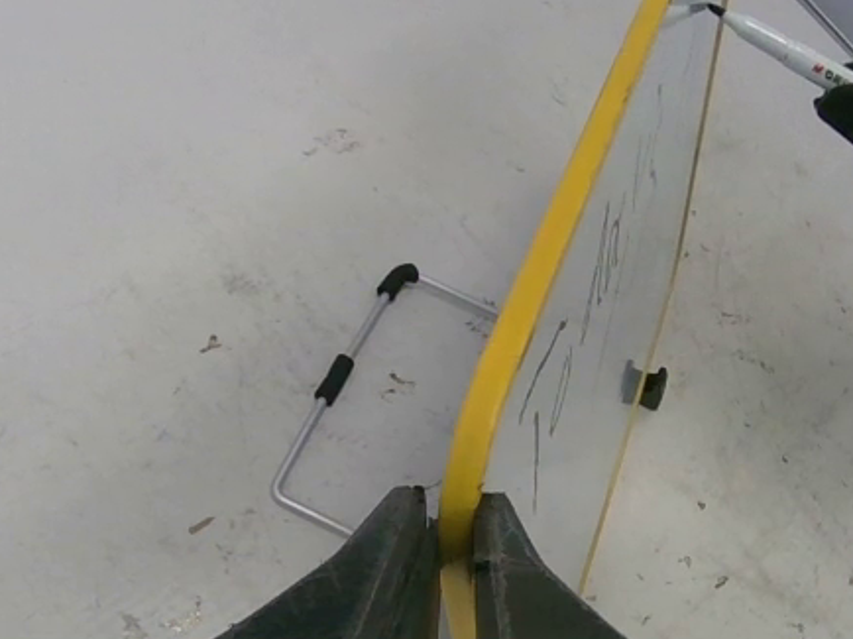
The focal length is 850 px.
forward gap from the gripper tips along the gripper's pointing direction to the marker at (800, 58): 22.9 centimeters.
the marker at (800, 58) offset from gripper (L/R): Right by 12.5 centimeters.
